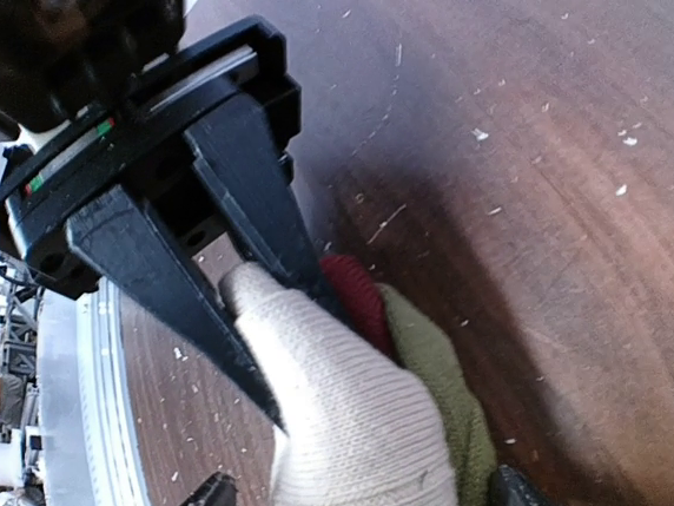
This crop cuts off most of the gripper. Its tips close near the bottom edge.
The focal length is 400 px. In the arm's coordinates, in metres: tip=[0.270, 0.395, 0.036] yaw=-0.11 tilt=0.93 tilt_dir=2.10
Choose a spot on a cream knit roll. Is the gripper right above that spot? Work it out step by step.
Cream knit roll: pixel (364, 494)
Where the gripper would land: (363, 495)
Error right in the picture ≈ 0.014 m
Error up in the picture ≈ 0.007 m
Picture right, in the arm's axes = (cos(yaw), sin(yaw)) = (cos(-0.11), sin(-0.11)) = (0.994, -0.110)
Picture up, in the arm's axes = (-sin(yaw), cos(yaw)) = (0.110, 0.994)
Move = error right × picture right + error up × picture up = 0.014 × (0.994, -0.110) + 0.007 × (0.110, 0.994) = (0.015, 0.005) m
Goal = tip + move = (0.270, 0.395) + (0.015, 0.005) = (0.285, 0.400) m
Distance to move = √(0.015² + 0.005²) = 0.016 m
Lined up (within 0.02 m)? 0.016 < 0.02, so yes
